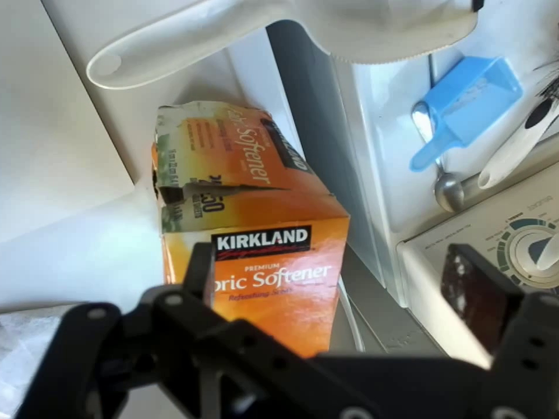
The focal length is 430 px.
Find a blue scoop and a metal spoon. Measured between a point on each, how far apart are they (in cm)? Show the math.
Blue scoop: pixel (478, 91), depth ≈ 43.9 cm
Metal spoon: pixel (446, 188), depth ≈ 50.7 cm
Difference in the image plane ≈ 9.6 cm
Depth difference = 50.7 - 43.9 = 6.8 cm
Straight-line distance = √(difference in the image plane² + depth difference²) = √(9.6² + 6.8²) = 11.8 cm
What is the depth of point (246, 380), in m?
0.082
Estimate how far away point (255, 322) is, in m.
0.265
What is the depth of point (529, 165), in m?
0.548
